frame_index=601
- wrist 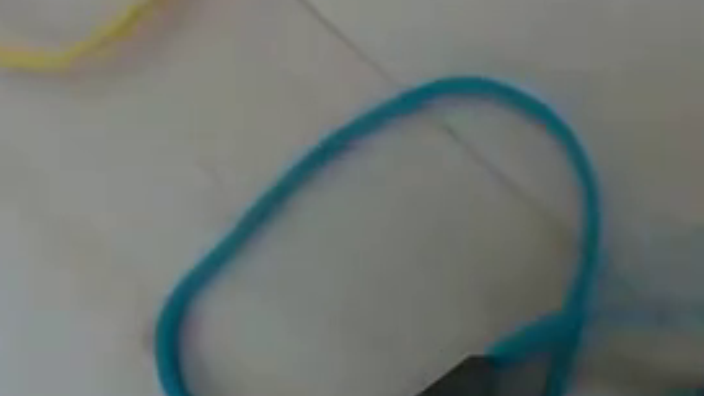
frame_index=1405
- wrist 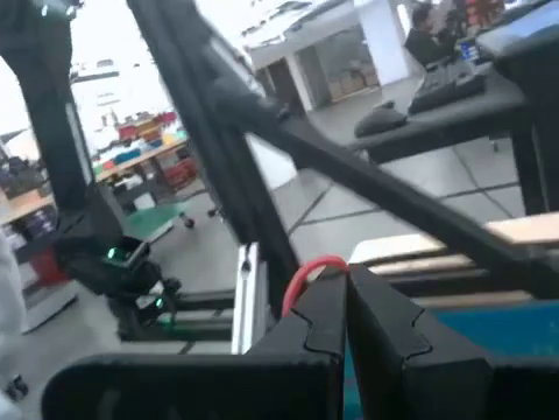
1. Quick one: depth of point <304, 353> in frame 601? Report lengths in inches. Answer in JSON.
{"result_in": 4.6}
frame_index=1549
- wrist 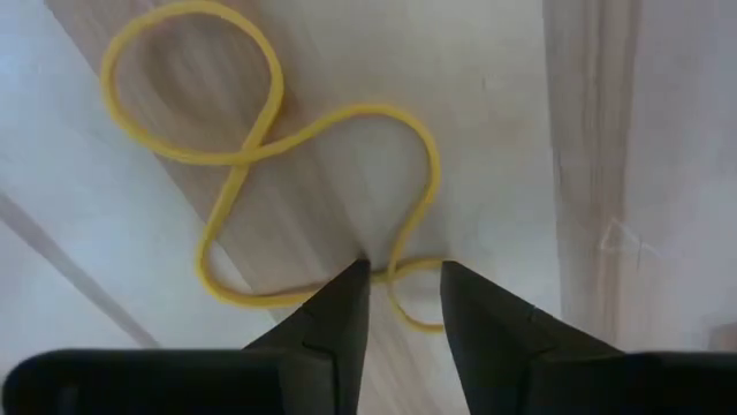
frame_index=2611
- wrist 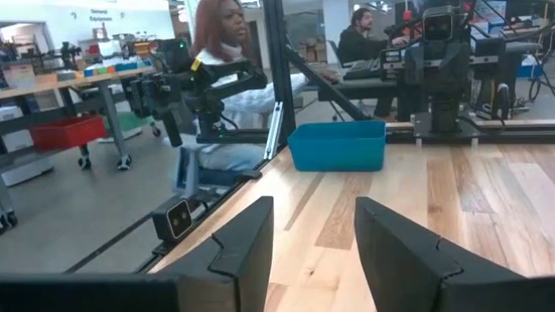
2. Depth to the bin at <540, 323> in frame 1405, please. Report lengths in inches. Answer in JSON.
{"result_in": 7.2}
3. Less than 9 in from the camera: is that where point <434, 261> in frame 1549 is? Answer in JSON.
{"result": true}
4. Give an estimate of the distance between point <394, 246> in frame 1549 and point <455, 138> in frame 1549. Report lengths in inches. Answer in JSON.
{"result_in": 1.3}
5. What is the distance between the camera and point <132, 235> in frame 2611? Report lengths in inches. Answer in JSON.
{"result_in": 83.1}
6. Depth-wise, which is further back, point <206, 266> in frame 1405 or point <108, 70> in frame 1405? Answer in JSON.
{"result": "point <108, 70> in frame 1405"}
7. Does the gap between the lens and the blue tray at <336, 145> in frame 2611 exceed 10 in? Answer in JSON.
{"result": true}
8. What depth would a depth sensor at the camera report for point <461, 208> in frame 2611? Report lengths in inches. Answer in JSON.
{"result_in": 17.6}
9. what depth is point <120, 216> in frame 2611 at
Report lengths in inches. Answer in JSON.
{"result_in": 93.4}
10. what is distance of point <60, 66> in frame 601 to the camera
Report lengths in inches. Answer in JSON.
{"result_in": 4.8}
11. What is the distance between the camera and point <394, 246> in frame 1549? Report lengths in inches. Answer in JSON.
{"result_in": 4.1}
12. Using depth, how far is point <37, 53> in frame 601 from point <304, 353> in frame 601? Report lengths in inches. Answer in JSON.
{"result_in": 2.1}
